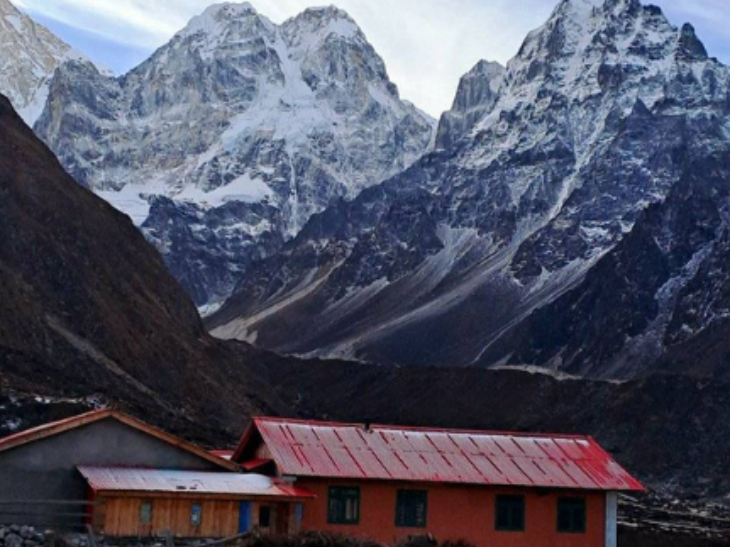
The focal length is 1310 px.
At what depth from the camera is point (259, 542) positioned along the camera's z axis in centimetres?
2829

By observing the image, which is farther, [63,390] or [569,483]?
[63,390]

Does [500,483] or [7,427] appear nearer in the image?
[500,483]

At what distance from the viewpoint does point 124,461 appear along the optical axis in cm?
3454

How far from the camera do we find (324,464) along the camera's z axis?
35.1 meters

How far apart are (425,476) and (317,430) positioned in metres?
3.70

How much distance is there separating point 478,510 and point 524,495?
1.38 metres

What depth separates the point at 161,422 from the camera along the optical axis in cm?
7668

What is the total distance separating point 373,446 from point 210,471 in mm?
4663

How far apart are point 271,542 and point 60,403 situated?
37527mm

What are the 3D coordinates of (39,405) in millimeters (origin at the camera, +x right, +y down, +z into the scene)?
(-15693, 6370, 63175)

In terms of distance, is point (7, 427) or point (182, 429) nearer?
point (7, 427)

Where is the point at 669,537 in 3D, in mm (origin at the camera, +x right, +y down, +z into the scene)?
(12883, 11159, 55678)

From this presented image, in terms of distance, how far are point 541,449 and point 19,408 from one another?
32.1 meters

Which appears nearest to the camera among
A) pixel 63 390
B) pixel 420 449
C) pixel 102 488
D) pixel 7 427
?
pixel 102 488

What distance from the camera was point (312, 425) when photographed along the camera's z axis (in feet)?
124

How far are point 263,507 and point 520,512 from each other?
7.32 meters

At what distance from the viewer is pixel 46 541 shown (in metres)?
28.5

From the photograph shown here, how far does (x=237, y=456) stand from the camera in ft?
128

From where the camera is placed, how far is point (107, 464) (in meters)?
34.0

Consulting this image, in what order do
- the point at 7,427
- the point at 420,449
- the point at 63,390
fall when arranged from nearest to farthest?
the point at 420,449 → the point at 7,427 → the point at 63,390

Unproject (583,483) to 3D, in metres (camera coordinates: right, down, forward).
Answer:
(6.05, 5.81, 36.43)

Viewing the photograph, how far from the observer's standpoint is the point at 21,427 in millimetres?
60289
